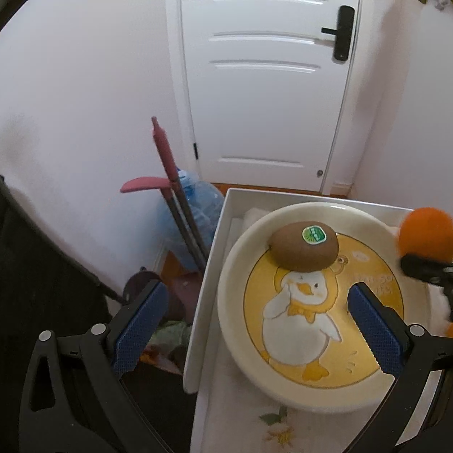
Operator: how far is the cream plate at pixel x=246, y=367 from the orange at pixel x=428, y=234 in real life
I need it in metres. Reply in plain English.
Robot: Measured point to point, the orange at pixel x=428, y=234 and the cream plate at pixel x=246, y=367 are 0.17 m apart.
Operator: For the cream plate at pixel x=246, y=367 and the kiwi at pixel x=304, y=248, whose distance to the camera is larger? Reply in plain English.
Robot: Of the cream plate at pixel x=246, y=367 and the kiwi at pixel x=304, y=248, the more distant from the viewpoint is the kiwi.
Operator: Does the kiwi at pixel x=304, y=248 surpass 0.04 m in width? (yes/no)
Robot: yes
